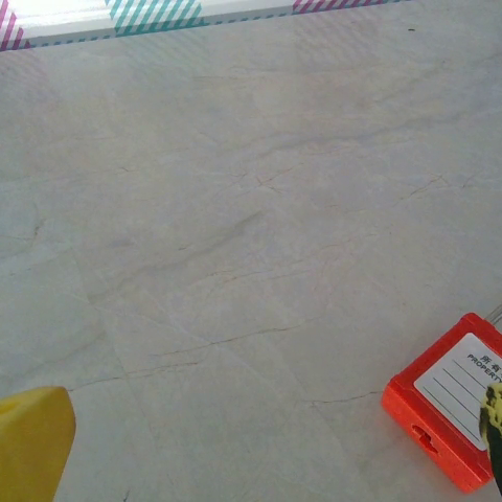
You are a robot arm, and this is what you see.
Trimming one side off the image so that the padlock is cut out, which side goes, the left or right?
right
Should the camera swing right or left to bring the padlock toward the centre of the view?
right
